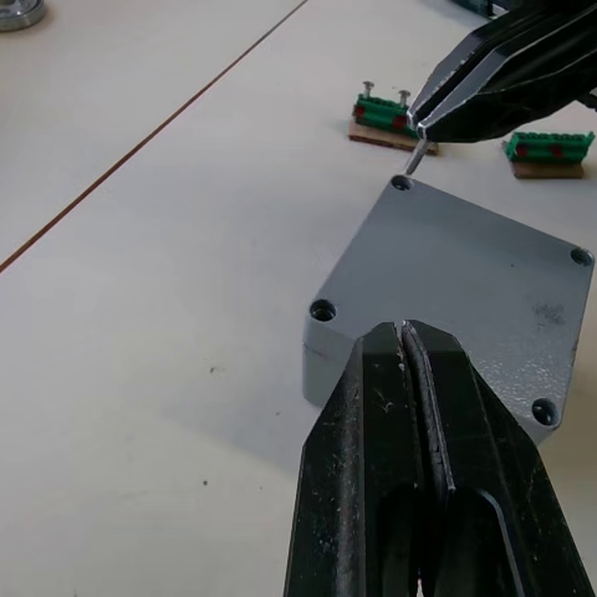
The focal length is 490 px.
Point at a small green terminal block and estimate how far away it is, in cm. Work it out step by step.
Location: (539, 148)
Endpoints: (504, 148), (588, 148)
Span in pixels = 588 - 504 = 84 px
Actual span ≈ 4.7 cm
Distance = focal length · actual span / span in pixels = 490 · 4.7 / 84 = 27.4 cm
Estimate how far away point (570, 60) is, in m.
0.129
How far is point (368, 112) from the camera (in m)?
0.269
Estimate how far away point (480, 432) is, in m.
0.064
